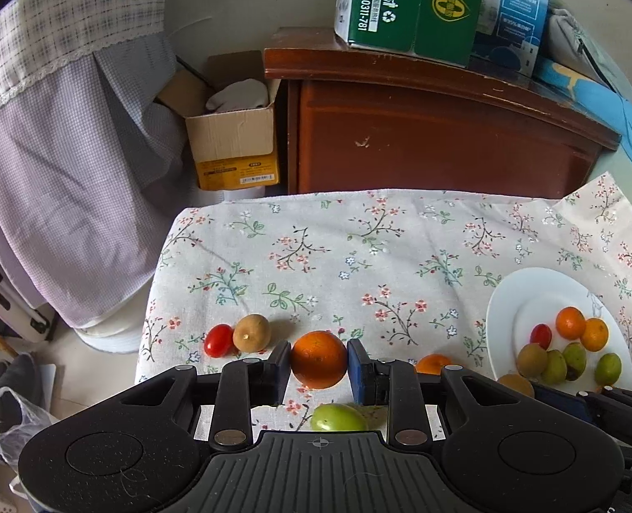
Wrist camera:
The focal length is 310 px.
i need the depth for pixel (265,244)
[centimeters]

29.4

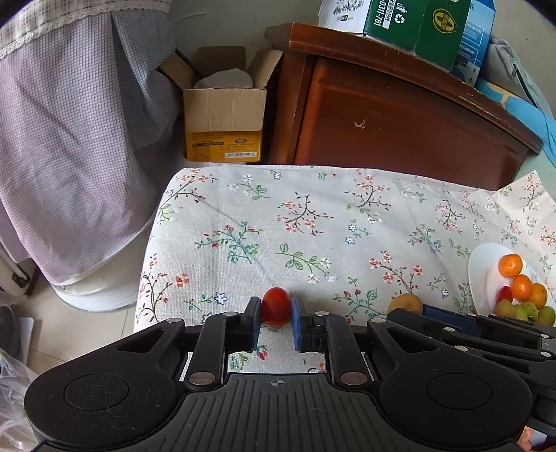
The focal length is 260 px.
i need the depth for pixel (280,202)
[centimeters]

25.5

